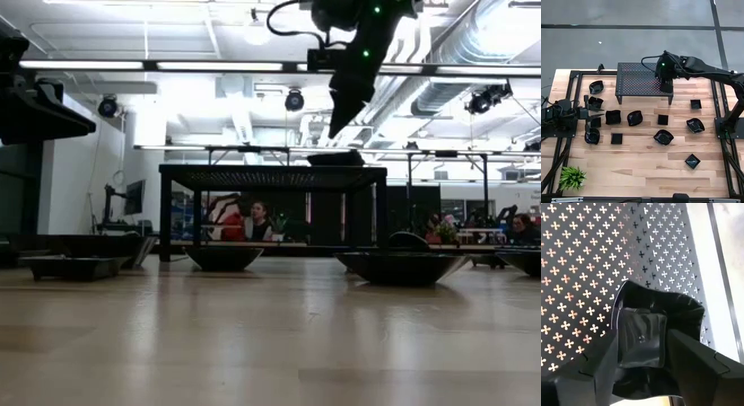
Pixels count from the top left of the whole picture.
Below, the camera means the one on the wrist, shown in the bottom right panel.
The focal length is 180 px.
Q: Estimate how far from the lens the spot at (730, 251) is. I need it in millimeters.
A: The camera is 1671 millimeters from the spot at (730, 251).
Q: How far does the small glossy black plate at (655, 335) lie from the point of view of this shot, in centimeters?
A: The depth is 13.3 centimeters.
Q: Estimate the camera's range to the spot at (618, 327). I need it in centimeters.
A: Maybe 12.8 centimeters.
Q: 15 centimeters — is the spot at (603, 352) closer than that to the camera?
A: yes
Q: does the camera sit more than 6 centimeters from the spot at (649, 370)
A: yes
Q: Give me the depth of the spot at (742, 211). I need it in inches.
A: I'd say 71.4 inches.
